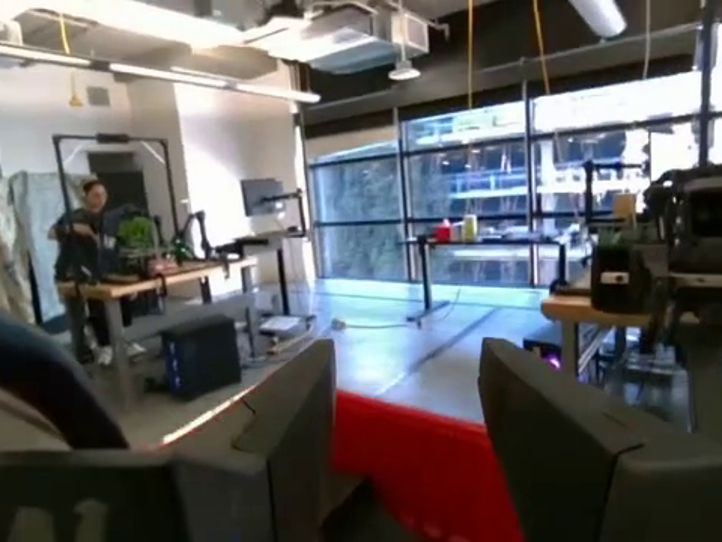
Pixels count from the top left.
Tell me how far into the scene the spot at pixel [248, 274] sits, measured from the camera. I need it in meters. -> 4.175 meters
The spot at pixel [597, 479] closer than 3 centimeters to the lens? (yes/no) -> no
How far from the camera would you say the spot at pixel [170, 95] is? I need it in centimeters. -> 474.3 centimeters
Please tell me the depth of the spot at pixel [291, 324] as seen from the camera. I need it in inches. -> 178.3 inches
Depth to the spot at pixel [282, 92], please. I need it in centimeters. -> 525.8 centimeters
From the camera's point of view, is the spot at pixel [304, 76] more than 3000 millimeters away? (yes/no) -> yes
